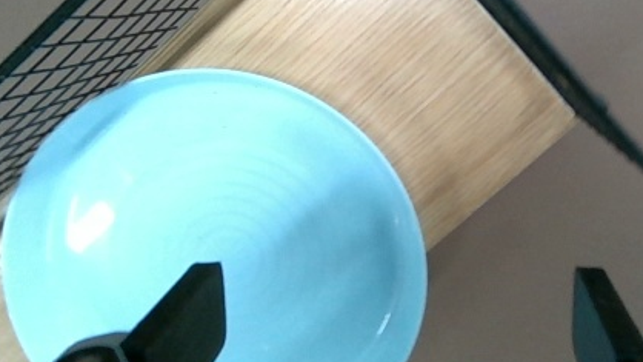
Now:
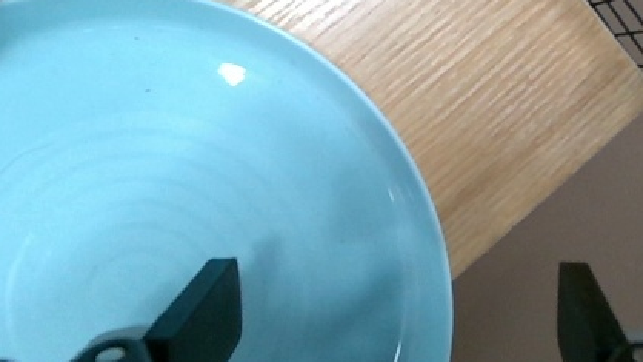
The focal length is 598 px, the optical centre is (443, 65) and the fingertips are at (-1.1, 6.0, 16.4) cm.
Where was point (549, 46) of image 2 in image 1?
[497, 89]
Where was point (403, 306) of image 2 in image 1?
[397, 266]
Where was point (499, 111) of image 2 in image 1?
[461, 134]
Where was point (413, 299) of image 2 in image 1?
[400, 261]
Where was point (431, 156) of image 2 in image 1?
[415, 164]
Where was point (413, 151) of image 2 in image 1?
[400, 163]
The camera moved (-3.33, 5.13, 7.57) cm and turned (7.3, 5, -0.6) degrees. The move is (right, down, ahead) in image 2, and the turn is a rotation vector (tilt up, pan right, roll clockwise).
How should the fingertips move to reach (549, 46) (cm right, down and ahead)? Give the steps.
Match in image 1: (497, 89)
Lens distortion: small
Corrected for the turn = (497, 89) rotated by (-7.3, -5, 0.6) degrees = (444, 166)
Shift in y = 166 - 46 = 120 px
Pixels from centre = 166 - 65 = 101 px
Depth = (focal length * move down - pixels from centre * move ahead) / shift = (598 * 5.13 - 101 * 7.57) / 120 = (3067.74 - 764.57) / 120 = 2303.17 / 120 = 19.2 cm
Right of the camera = (x - centre x) * depth / focal length = (549 - 443) * 19.2 / 598 = 3.4 cm
Down from the camera = (y - centre y) * depth / focal length = (46 - 65) * 19.2 / 598 = -0.6 cm
From the fingertips = (right, down, depth) - fingertips = (3.4, -0.6, 19.2) - (-1.1, 6.0, 16.4) = (4.5, -6.6, 2.8) cm
Would closing now pinch that exact spot? no
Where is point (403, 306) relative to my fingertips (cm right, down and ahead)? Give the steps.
Match in image 1: (397, 266)
Lens distortion: small
Corrected for the turn = (397, 266) rotated by (-7.3, -5, 0.6) degrees = (337, 357)
Shift in x = 337 - 403 = -66 px
Pixels from centre = 337 - 443 = -106 px
Depth = (focal length * move right - pixels from centre * move ahead) / shift = (598 * (-3.33) - (-106) * 7.57) / (-66) = (-1991.34 - (-802.42)) / (-66) = -1188.92 / (-66) = 18.0 cm
Right of the camera = (x - centre x) * depth / focal length = (403 - 443) * 18.0 / 598 = -1.2 cm
Down from the camera = (y - centre y) * depth / focal length = (306 - 65) * 18.0 / 598 = 7.3 cm
From the fingertips = (right, down, depth) - fingertips = (-1.2, 7.3, 18.0) - (-1.1, 6.0, 16.4) = (-0.1, 1.3, 1.6) cm
Would closing now pinch that exact spot? maybe
